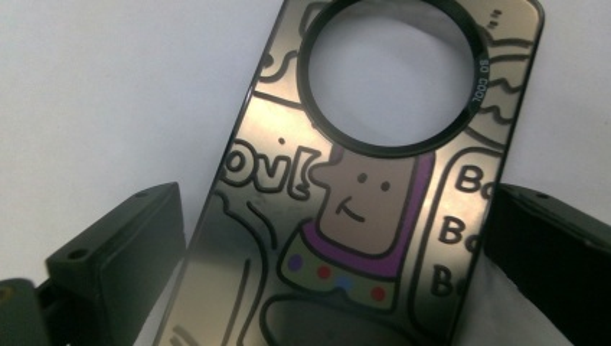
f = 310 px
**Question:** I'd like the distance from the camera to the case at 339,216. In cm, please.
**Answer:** 9.1 cm

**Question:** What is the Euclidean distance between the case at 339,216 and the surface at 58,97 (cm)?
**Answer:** 11.4 cm

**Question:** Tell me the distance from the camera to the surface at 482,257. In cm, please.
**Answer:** 8.8 cm

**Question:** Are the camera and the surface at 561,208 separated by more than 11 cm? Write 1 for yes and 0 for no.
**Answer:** 0

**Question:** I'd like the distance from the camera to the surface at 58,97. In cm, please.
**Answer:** 11.7 cm

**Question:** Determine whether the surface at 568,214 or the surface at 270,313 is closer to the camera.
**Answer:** The surface at 568,214

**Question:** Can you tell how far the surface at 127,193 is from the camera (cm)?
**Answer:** 10.9 cm

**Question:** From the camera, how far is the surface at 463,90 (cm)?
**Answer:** 10.0 cm

